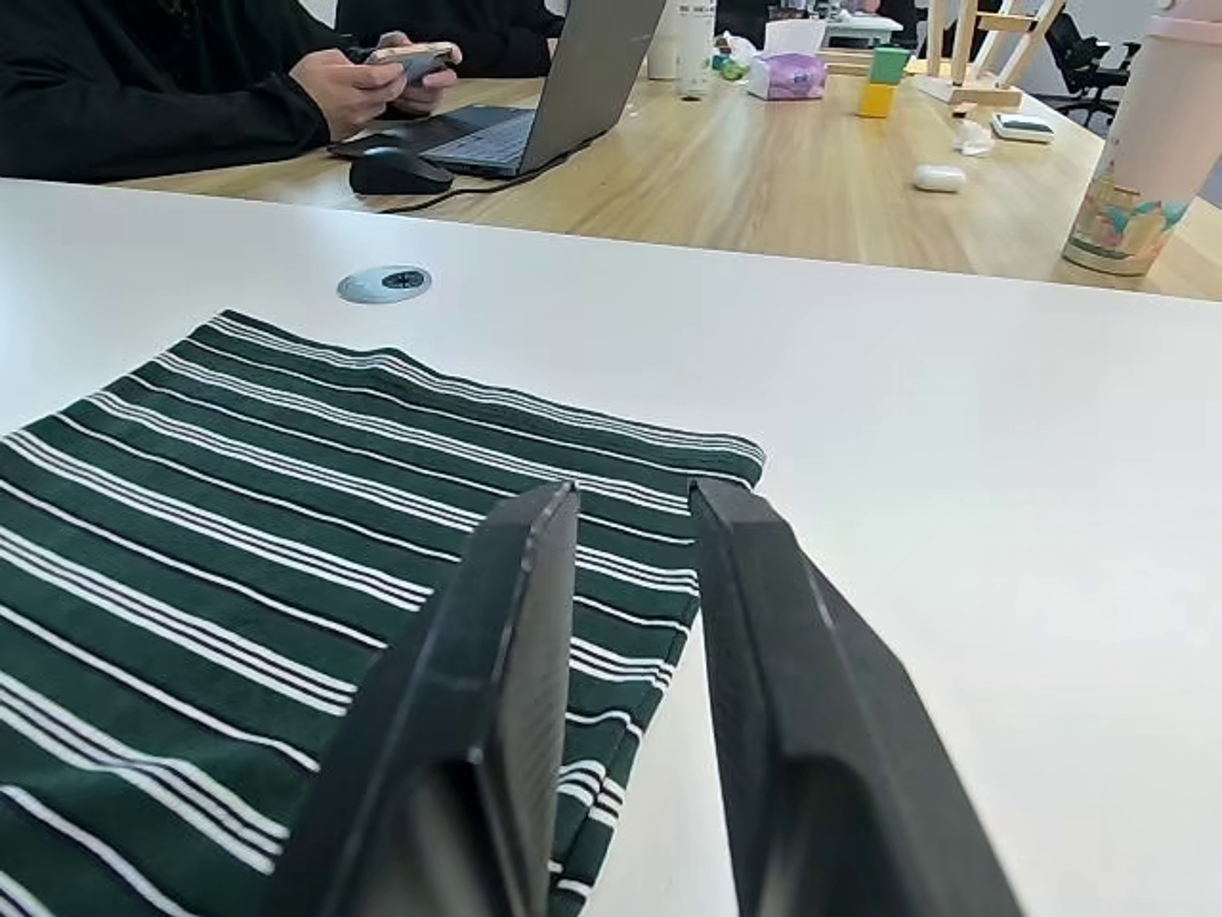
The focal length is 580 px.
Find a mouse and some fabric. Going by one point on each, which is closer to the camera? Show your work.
Mouse: pixel (384, 170), depth ≈ 55.0 cm
Fabric: pixel (226, 526), depth ≈ 21.9 cm
Compare the depths: 21.9 < 55.0
Closer: fabric
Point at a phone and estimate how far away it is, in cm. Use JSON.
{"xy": [422, 58], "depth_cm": 76.3}
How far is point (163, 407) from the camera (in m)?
0.274
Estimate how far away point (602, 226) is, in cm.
51.0
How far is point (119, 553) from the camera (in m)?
0.208
